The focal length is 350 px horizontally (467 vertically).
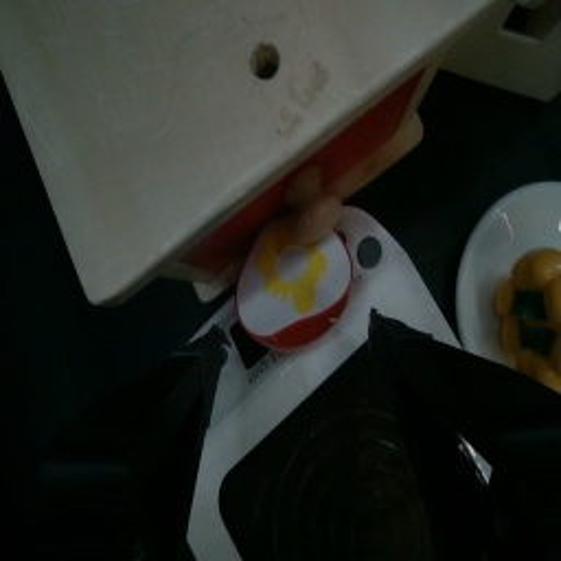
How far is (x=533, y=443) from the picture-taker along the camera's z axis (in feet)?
0.233

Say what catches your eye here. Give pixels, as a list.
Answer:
- pale board (242, 110)
